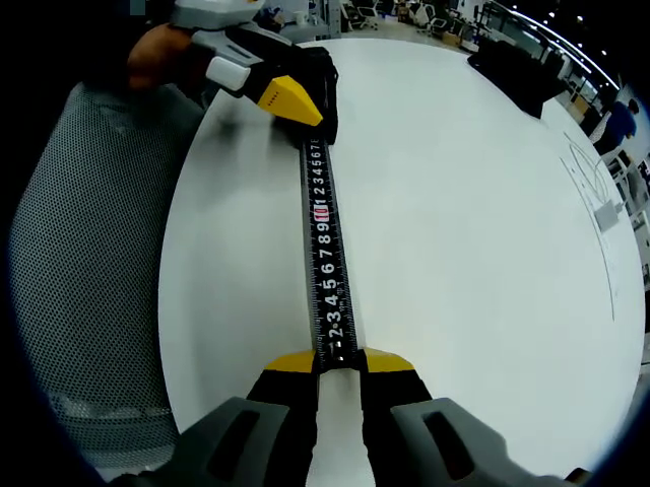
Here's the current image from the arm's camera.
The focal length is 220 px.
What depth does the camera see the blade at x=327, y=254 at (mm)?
around 132 millimetres
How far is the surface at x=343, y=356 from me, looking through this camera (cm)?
around 11 centimetres
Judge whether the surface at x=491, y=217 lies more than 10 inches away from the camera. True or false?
false
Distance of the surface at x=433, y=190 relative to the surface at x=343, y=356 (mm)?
around 145 millimetres
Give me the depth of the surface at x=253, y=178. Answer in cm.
around 18 centimetres
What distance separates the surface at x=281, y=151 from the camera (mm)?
around 185 millimetres
